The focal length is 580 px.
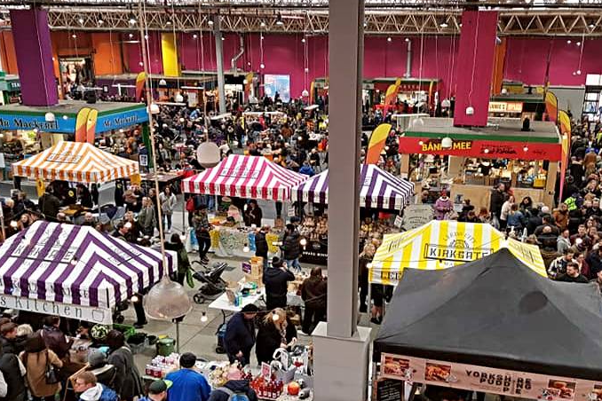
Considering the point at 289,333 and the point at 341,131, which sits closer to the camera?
the point at 341,131

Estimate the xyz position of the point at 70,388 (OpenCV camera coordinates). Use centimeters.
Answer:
(-238, 195, 621)

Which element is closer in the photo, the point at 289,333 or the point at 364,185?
the point at 289,333

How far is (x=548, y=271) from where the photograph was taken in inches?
364

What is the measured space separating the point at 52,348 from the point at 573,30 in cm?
2802

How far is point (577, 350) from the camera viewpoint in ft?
16.6

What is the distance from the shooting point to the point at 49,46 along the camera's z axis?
17.8 metres

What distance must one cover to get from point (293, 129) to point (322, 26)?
10.7m

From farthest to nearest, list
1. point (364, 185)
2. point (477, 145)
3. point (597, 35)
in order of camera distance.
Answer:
1. point (597, 35)
2. point (477, 145)
3. point (364, 185)

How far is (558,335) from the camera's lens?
204 inches

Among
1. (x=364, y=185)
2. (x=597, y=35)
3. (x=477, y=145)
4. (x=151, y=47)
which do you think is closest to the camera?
(x=364, y=185)

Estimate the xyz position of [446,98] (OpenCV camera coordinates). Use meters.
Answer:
(8.01, -5.65, 31.75)

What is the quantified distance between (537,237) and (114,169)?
8.70 meters

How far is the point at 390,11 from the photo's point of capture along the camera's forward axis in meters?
23.0

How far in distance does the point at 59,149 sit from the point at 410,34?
20.3 metres

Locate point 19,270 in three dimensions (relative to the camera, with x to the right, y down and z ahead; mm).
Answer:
(-3335, 831, 7182)

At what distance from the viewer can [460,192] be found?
1457cm

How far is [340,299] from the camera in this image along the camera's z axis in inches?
210

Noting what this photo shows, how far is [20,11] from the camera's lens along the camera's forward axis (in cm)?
1742

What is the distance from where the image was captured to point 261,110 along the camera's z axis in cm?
2895

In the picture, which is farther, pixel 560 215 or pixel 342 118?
pixel 560 215

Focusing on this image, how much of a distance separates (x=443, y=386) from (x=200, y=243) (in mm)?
6905

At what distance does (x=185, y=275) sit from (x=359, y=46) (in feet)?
20.3
